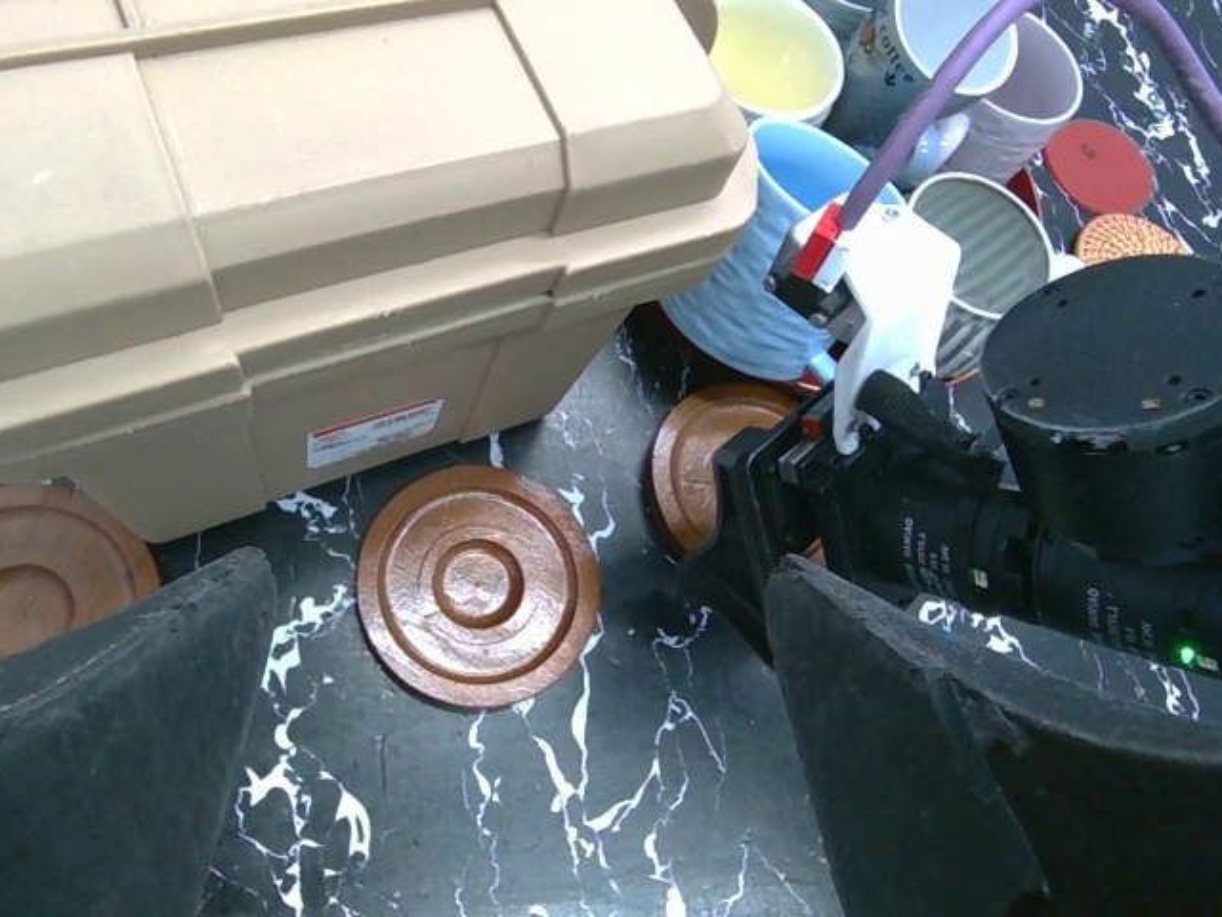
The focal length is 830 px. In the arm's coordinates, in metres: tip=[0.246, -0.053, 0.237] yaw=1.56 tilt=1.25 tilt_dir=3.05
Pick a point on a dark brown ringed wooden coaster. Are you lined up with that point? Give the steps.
Dark brown ringed wooden coaster: at (476, 577)
Where the gripper would land, going straight down: (410, 686)
Gap right in the picture ~ 0.027 m
Gap up in the picture ~ 0.048 m
Picture right, in the arm's axes = (cos(yaw), sin(yaw)) = (cos(1.56), sin(1.56)) = (0.011, 1.000)
Picture up, in the arm's axes = (-sin(yaw), cos(yaw)) = (-1.000, 0.011)
Move = gap right * picture right + gap up * picture up = 0.027 * (0.011, 1.000) + 0.048 * (-1.000, 0.011) = (-0.048, 0.028) m
Goal = tip + move = (0.246, -0.053) + (-0.048, 0.028) = (0.198, -0.025) m
Length of the move = sqrt((-0.048)**2 + 0.028**2) = 0.056 m
Lined up (within 0.02 m)? 0.056 >= 0.02, so no
